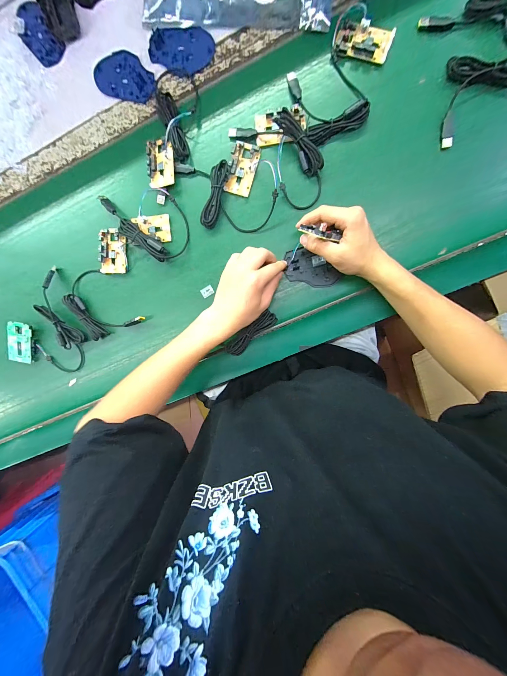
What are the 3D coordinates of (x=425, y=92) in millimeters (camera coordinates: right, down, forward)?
(263, -375, 365)

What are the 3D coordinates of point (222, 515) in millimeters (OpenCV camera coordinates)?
(-28, 157, 211)

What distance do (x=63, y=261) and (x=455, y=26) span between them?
745mm

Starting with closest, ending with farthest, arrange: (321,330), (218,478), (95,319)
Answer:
(218,478), (321,330), (95,319)

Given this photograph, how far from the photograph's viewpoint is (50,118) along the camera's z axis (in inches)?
16.98

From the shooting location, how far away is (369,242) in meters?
0.328

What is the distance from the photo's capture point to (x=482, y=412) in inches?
11.16

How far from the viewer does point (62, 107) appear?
427mm

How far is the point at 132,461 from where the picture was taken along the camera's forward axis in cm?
27.2

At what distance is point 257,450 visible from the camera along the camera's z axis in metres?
0.279

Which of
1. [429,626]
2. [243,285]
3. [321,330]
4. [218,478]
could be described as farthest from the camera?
[321,330]

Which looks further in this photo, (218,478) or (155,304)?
(155,304)

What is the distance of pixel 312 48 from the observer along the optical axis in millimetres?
374

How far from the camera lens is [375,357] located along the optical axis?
559 millimetres

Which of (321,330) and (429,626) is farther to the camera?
(321,330)

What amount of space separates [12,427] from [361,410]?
2.227ft

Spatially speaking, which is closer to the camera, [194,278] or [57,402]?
[194,278]

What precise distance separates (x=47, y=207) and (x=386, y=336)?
3.258ft

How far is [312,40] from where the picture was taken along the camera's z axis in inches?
14.70

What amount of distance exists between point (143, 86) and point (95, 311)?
39.4cm

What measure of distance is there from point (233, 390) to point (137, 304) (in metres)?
0.272

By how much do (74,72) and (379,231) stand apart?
599 millimetres

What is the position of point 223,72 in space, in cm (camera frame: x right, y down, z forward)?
(-4.9, -43.7, 39.3)
